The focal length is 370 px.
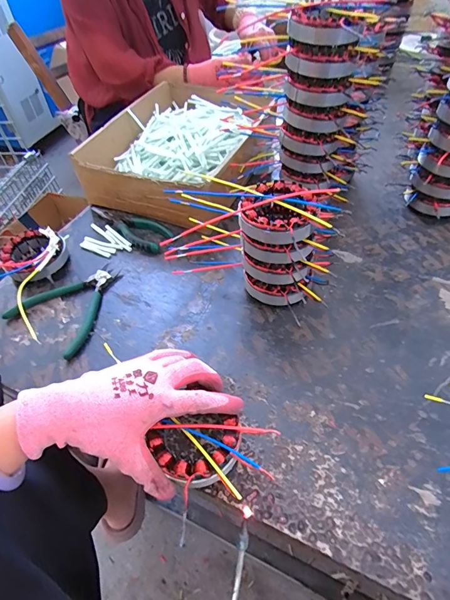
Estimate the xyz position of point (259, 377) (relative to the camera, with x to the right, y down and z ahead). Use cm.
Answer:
(3.8, 8.6, 40.3)

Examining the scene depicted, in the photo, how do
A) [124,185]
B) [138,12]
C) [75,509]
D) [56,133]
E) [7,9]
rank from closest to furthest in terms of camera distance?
[75,509] < [124,185] < [138,12] < [7,9] < [56,133]

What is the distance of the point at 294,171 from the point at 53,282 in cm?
38.9

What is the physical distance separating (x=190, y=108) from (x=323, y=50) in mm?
333

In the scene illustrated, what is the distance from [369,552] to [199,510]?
47.2 centimetres

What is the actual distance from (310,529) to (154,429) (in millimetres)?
159

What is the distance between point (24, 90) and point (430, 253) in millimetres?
1866

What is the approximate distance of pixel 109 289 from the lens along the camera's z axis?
499 mm

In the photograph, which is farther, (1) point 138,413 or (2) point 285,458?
(2) point 285,458

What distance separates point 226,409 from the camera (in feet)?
1.087

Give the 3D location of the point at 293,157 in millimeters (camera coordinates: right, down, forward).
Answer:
(99, -208, 534)

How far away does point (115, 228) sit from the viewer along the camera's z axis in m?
0.585

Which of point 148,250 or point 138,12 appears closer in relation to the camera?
point 148,250

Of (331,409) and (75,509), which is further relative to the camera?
(75,509)

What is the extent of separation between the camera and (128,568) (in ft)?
2.493

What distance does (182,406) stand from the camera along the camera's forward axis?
311mm

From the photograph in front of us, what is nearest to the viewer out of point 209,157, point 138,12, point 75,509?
point 75,509

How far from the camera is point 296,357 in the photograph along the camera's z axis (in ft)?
1.365

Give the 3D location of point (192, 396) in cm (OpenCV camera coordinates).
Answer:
(-2.9, 8.4, 31.8)

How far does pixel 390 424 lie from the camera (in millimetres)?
361

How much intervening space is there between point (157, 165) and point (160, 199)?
0.125 metres

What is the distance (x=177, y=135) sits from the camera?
0.644 metres

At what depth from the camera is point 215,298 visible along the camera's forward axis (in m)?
0.484
